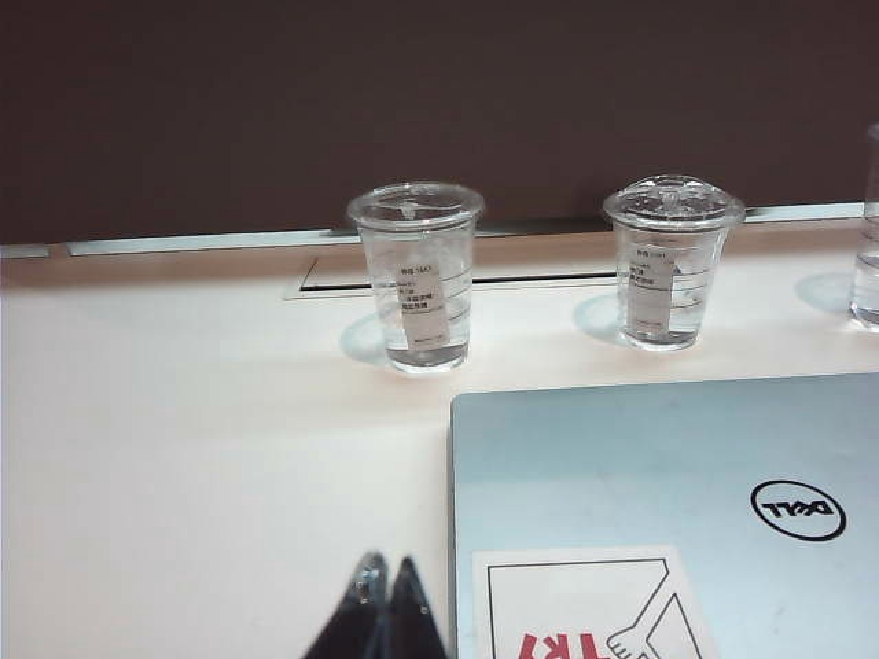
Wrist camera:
Prompt: 20 cm forward along the gripper axis — would that still leave it short of the round logo? True or false?
Response: False.

Prompt: Side of the round logo with respect to the end effector: left or right?
Response: Right.

Prompt: gripper pushed 10 cm where it points... still short of the laptop? True or false?
Response: True.

Prompt: Left or right of the claw is the laptop?
Response: Right.

Prompt: How far are you from the cup seen at <416, 227>? Measure from the fingertips.
Response: 33 cm.

